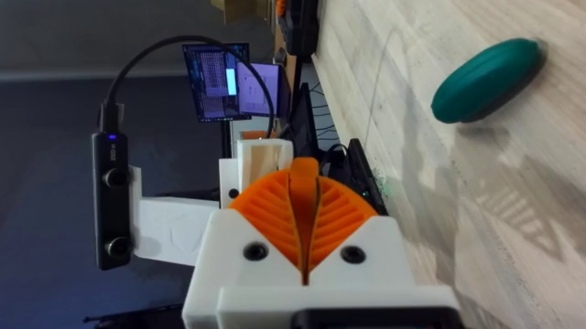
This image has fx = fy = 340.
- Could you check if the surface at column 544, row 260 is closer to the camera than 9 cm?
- no
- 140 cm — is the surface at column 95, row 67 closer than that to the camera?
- no
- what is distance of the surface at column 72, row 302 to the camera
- about 110.7 cm
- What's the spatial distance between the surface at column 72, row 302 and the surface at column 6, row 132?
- about 88.6 cm
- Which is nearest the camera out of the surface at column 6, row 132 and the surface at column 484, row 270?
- the surface at column 484, row 270
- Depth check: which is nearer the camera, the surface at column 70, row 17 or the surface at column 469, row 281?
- the surface at column 469, row 281
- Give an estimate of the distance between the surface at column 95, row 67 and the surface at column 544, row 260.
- about 201.2 cm
